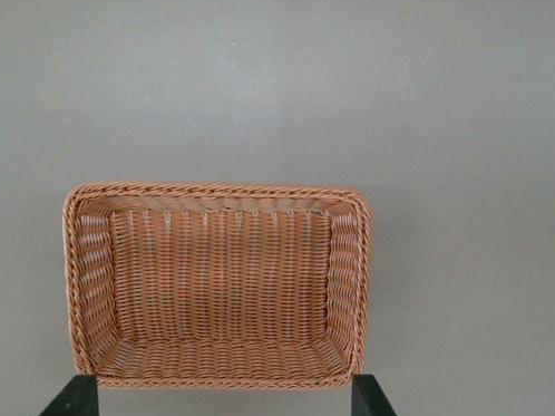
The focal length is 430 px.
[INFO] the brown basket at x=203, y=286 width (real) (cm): 24.3
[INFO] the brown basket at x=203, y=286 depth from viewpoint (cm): 55.2
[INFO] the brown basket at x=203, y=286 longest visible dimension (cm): 34.5
